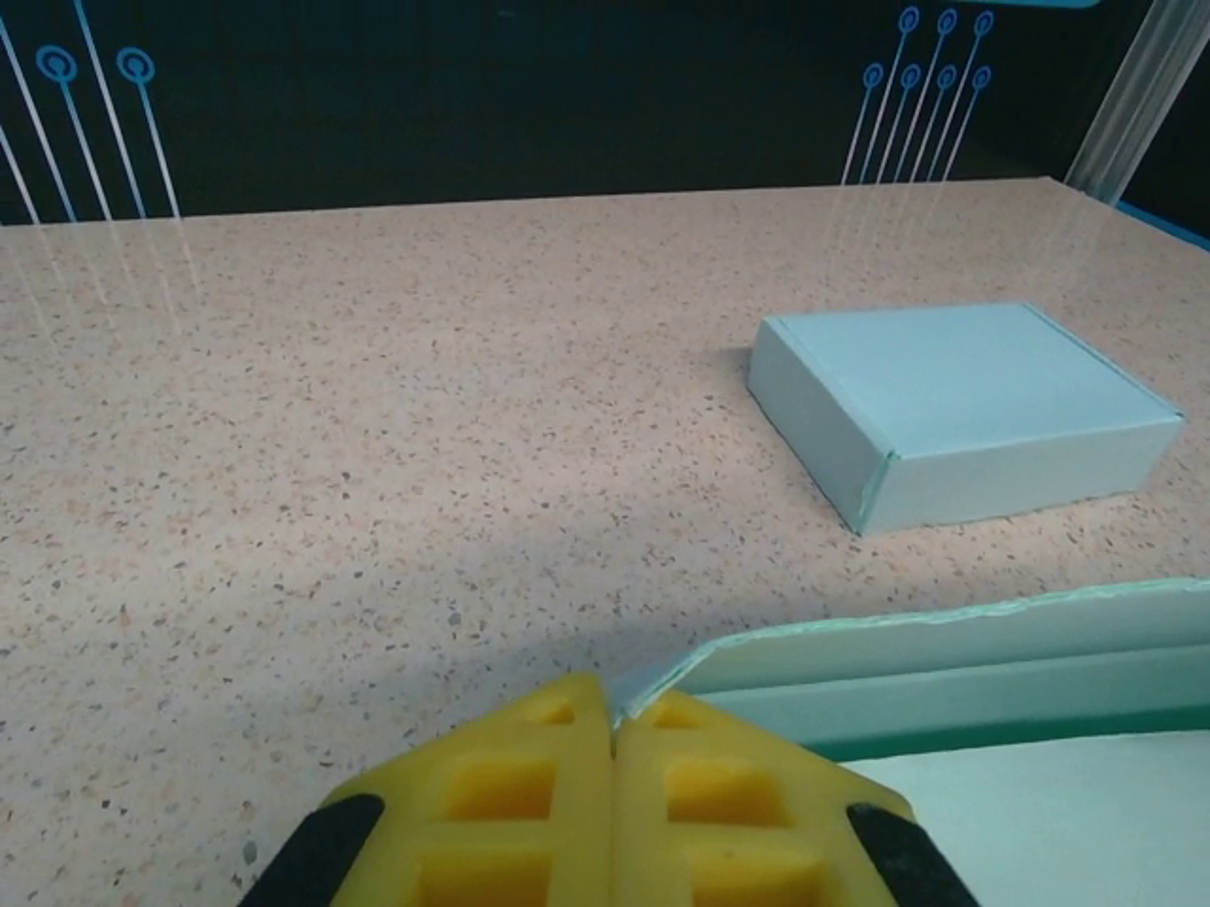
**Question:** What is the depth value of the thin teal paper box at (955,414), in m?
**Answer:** around 0.292 meters

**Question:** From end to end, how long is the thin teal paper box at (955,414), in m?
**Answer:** around 0.166 meters

